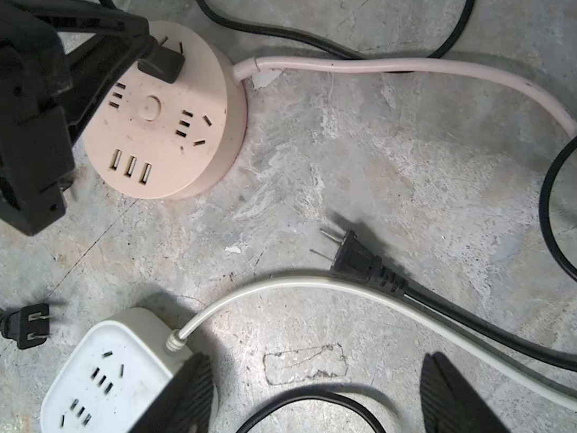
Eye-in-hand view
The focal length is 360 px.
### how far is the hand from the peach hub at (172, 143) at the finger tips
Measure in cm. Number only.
17.1

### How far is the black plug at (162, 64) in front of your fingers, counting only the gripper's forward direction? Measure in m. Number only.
0.159

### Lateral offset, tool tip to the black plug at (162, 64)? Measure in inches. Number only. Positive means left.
3.6

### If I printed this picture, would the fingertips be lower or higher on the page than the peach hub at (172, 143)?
lower

